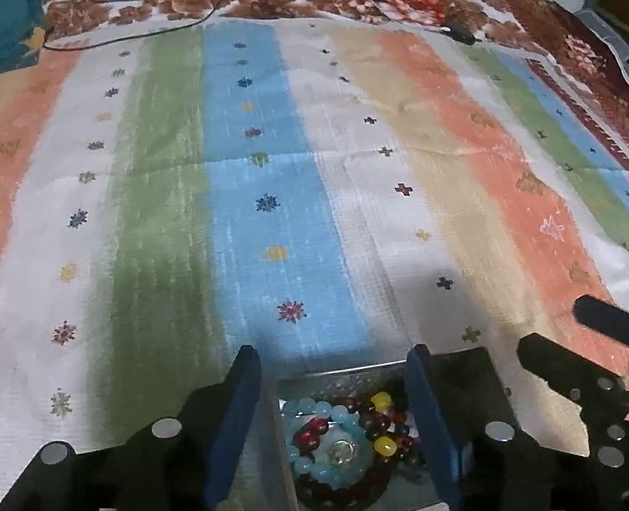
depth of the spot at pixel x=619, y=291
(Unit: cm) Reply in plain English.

In this image, the depth of the spot at pixel x=619, y=291 is roughly 36.9 cm.

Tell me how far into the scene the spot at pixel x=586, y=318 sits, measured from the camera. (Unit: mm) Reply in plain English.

In this image, the depth of the spot at pixel x=586, y=318 is roughly 181 mm.

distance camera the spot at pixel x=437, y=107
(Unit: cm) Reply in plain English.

The camera sees the spot at pixel x=437, y=107 at a depth of 52.3 cm.

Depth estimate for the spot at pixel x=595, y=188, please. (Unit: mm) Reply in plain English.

Relative to the camera, the spot at pixel x=595, y=188 sits at a depth of 493 mm.

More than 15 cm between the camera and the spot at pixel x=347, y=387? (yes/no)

Yes

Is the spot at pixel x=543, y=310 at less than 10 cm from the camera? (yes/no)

No

